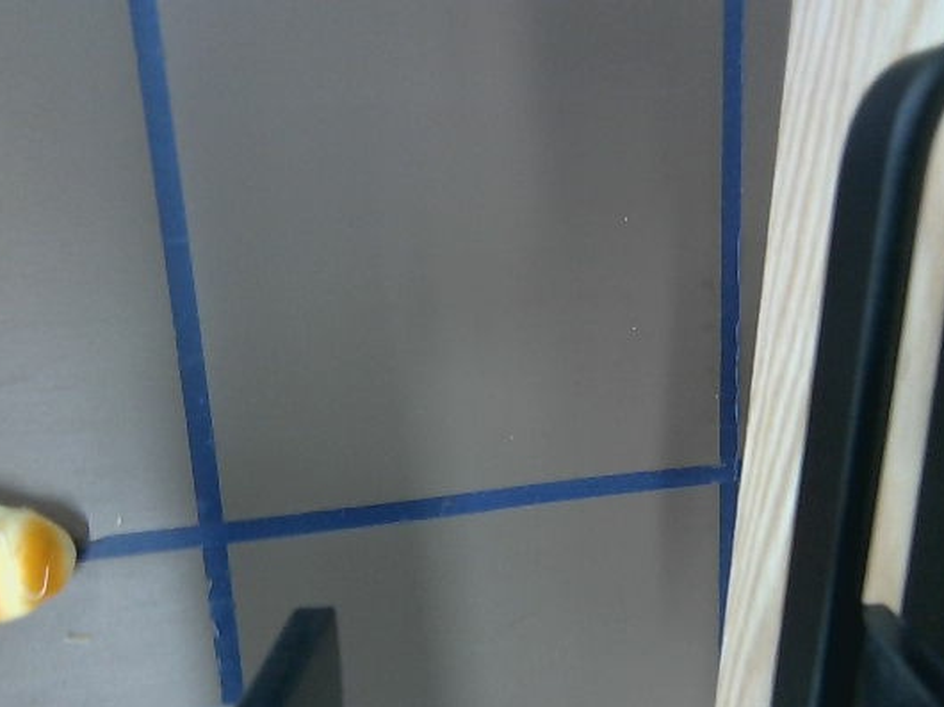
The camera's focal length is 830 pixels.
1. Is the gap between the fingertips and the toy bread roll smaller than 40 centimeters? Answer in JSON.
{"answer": true}
